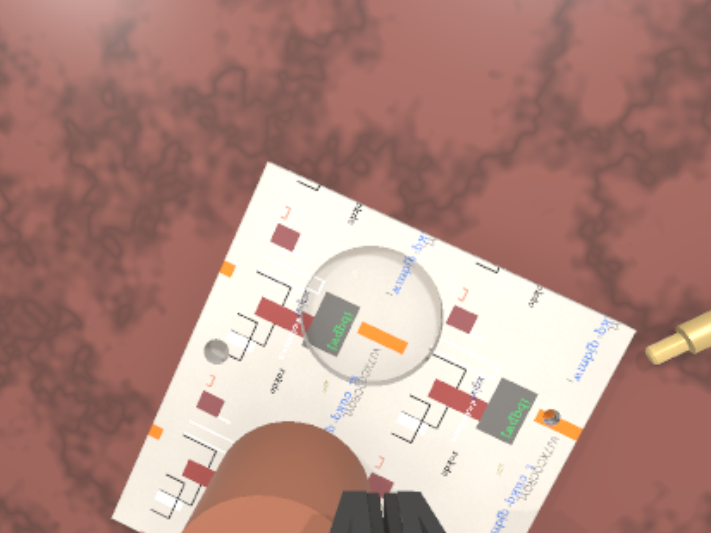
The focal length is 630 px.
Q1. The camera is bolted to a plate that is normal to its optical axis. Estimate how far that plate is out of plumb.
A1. 82°

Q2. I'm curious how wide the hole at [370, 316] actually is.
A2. 4.2 cm

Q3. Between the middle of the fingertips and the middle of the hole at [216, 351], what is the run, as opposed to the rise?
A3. 5.1 cm

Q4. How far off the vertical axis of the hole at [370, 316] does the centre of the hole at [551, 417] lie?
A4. 5.9 cm

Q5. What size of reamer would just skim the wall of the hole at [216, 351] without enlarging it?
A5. 0.8 cm

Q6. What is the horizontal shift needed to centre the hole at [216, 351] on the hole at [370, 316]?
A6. 4.8 cm

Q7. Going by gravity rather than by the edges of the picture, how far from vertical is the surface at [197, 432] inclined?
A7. 90°

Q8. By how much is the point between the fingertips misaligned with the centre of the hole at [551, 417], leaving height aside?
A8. 5.0 cm

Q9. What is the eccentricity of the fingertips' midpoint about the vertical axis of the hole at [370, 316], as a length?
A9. 2.5 cm

